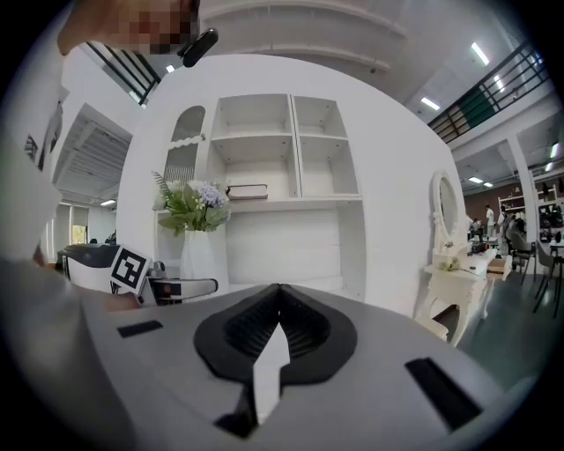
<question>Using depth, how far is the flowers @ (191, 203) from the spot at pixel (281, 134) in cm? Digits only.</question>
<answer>52.6</answer>
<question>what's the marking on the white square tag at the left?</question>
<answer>It has a black and white blocky fiducial-style pattern.</answer>
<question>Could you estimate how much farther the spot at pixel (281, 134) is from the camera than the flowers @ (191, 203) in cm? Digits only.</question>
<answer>32.2</answer>
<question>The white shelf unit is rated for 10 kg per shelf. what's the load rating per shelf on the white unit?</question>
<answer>10 kg</answer>
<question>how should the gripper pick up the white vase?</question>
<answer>gently, keeping it upright</answer>
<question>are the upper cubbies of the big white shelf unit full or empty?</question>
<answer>The upper cubbies look empty.</answer>
